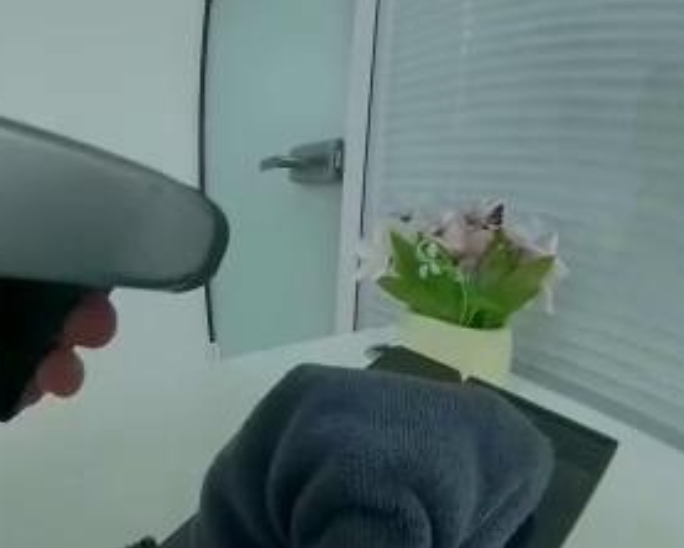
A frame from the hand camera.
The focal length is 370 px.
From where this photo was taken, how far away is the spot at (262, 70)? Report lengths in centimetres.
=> It's about 93.1 cm away.
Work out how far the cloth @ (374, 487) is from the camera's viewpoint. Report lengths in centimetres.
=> It's about 8.1 cm away.
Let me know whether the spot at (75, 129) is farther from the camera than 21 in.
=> Yes.
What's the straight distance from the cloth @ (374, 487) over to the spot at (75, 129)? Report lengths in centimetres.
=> Approximately 146.9 cm.
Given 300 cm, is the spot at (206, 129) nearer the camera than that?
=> Yes.
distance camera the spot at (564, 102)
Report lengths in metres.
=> Its depth is about 0.381 m.
